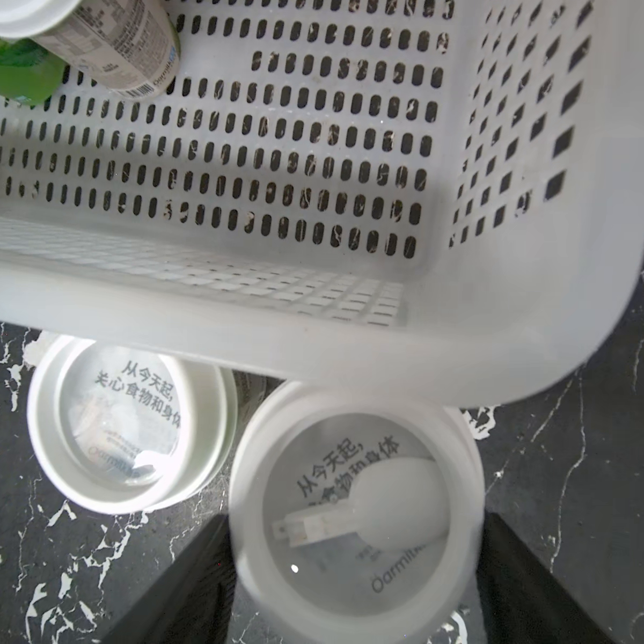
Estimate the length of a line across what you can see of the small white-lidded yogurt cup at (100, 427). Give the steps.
Physical span ≈ 7.0 cm
Opposite edges: (27, 412), (226, 453)
Span in pixels = √((226 - 27)² + (453 - 412)²) = 203 px
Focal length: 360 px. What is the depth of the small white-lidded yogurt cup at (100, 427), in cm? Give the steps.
Depth = focal length × physical span / span in pixels = 360 × 7.0 / 203 = 12.4 cm
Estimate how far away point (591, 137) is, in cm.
8.0
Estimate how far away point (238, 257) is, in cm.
18.9
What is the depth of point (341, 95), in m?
0.188
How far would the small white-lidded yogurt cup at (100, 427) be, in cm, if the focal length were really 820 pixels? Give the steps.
Depth = focal length × physical span / span in pixels = 820 × 7.0 / 203 = 28.3 cm
